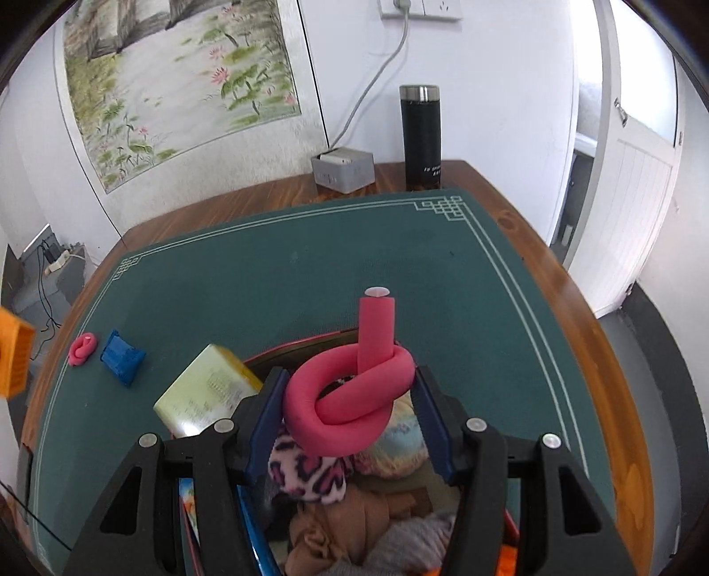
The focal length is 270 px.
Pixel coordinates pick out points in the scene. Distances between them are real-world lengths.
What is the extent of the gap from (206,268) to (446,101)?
0.586 meters

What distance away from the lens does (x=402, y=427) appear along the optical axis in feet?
0.440

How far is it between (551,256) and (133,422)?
1.835ft

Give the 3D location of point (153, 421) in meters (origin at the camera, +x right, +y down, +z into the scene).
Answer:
(-0.204, 0.124, 0.210)

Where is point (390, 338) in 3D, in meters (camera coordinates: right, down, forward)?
(0.018, 0.015, 0.115)

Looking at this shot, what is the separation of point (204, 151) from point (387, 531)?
73.4 cm

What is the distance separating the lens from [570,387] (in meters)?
0.177

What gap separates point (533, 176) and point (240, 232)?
2.388 ft

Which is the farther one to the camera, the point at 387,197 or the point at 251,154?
the point at 251,154

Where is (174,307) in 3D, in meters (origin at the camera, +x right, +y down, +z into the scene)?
(-0.242, 0.007, 0.323)

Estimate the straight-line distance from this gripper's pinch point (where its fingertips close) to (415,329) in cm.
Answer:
13.6

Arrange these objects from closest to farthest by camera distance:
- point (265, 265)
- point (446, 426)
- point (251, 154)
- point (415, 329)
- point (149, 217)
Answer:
point (446, 426), point (415, 329), point (265, 265), point (251, 154), point (149, 217)

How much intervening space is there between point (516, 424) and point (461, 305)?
0.130 meters

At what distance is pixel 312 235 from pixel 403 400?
0.957 ft

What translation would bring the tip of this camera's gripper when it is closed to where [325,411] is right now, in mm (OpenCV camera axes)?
(-10, 6, -29)

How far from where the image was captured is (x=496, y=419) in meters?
0.179

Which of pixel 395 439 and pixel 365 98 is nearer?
pixel 395 439

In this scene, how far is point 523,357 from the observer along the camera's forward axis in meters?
0.209

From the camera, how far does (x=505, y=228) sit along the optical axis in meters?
0.342

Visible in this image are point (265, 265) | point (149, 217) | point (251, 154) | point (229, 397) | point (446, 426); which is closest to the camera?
point (446, 426)

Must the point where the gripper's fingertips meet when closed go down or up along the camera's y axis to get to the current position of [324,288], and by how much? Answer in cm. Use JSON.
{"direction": "up", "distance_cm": 5.3}

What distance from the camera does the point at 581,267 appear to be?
64.1 cm

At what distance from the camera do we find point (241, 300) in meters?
0.312

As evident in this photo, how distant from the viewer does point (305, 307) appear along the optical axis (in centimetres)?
28.9

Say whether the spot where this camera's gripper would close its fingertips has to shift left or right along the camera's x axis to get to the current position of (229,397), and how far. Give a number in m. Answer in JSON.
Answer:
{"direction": "left", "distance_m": 0.060}

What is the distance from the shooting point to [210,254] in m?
0.398

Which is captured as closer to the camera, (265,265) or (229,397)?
(229,397)
